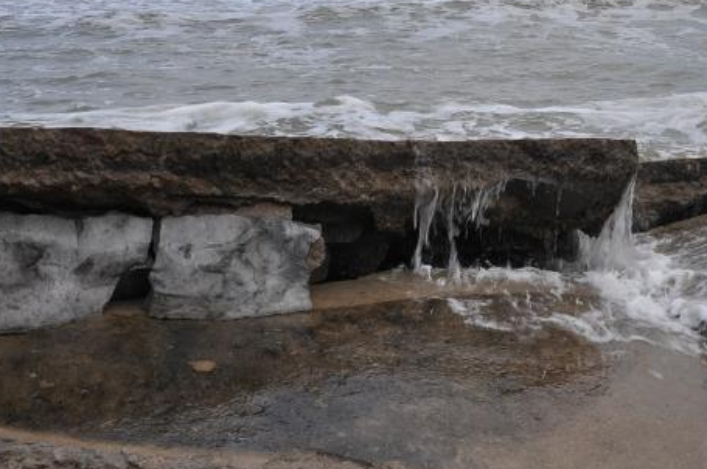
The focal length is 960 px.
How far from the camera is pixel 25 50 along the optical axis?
388 inches

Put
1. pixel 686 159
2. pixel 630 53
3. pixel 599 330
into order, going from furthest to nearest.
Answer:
pixel 630 53 > pixel 686 159 > pixel 599 330

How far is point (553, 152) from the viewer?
3.73 metres

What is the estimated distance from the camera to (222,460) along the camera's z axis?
262 cm

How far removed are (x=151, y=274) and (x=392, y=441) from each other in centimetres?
124

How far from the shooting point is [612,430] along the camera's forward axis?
2.74 meters

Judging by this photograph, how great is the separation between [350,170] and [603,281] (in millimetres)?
1123

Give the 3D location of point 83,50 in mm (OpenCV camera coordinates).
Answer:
(-2658, -1828, 9713)

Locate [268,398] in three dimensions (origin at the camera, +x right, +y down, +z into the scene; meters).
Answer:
(-0.25, 0.49, 2.96)

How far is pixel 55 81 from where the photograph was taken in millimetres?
8077

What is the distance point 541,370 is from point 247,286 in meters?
1.10

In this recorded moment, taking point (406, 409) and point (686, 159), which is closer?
point (406, 409)

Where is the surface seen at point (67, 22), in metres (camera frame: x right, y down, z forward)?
(-3.47, -2.59, 11.98)

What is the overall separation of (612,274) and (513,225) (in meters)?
0.45

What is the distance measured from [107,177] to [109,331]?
525 millimetres

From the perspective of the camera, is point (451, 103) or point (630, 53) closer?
point (451, 103)

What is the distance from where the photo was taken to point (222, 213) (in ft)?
11.6

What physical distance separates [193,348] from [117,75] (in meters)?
5.47

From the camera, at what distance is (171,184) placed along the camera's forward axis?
11.3 feet

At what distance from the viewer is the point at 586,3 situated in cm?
1316

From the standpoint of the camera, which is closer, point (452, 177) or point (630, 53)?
point (452, 177)

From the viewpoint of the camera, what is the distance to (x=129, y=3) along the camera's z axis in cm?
1404

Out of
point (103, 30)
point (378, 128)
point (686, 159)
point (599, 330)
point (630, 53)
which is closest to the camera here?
point (599, 330)
